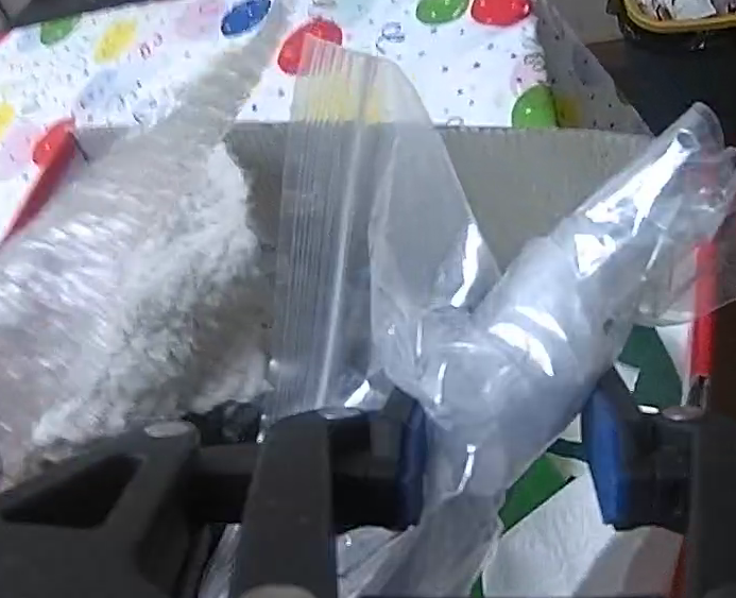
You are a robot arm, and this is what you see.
Prompt: Is the spot at pixel (18,510) more in the foreground than the box at (531,161)? Return a boolean.
Response: true

Prompt: Going by depth from the camera, is the spot at pixel (449,444) the nearer one relative to the spot at pixel (635,4)? Return a boolean.
Response: true

Prompt: 2 inches: is the spot at pixel (201,495) farther than that from the camera? Return a boolean.
Response: true

Prompt: For this photo, is the spot at pixel (3,118) or the spot at pixel (717,78) closer to the camera?
Response: spot at pixel (3,118)

Prompt: How far away from the viewer does the spot at pixel (356,39) sit, in inches? Digits only.
Response: 18.9

Prompt: Can you measure the spot at pixel (356,39) to the box at (531,161), in inches? Digits only.
Response: 9.7

